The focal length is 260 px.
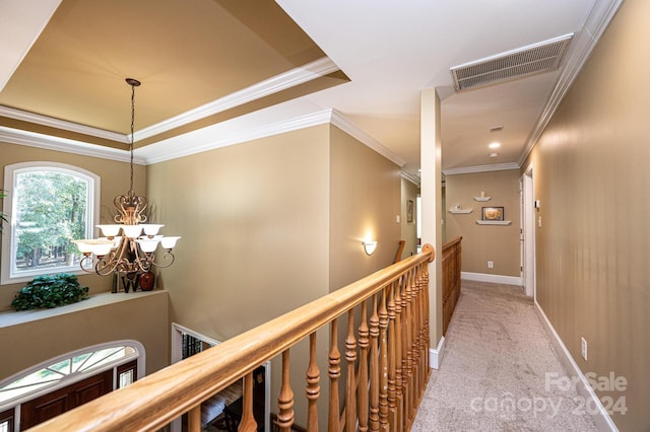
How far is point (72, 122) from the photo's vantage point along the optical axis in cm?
343

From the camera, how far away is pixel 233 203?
344 cm

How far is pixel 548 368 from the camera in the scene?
2.13 metres

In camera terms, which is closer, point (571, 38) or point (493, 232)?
point (571, 38)

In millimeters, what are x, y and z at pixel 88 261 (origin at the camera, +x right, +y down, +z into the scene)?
(-3629, 695, 3994)

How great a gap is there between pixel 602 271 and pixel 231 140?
12.2 feet

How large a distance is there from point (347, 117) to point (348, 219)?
1.15 m

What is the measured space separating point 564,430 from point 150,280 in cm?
510

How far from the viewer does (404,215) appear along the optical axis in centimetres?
629

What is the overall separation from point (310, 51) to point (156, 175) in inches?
149

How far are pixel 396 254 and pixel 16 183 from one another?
543 cm

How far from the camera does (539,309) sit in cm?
320

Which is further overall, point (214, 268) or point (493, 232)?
point (493, 232)

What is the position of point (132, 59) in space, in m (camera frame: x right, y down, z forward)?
(-1.59, -1.29, 2.14)

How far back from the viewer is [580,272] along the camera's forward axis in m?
1.89

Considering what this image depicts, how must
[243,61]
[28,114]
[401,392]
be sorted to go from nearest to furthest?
[401,392] < [243,61] < [28,114]

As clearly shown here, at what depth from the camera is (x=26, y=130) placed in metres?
3.18

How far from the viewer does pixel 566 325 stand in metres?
2.20

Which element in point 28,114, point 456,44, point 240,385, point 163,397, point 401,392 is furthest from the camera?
point 240,385

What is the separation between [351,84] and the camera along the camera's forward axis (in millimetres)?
2209

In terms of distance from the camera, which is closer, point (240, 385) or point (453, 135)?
point (453, 135)

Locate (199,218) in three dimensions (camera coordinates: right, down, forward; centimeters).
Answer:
(-186, 4, 385)

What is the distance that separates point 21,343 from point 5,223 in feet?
4.81
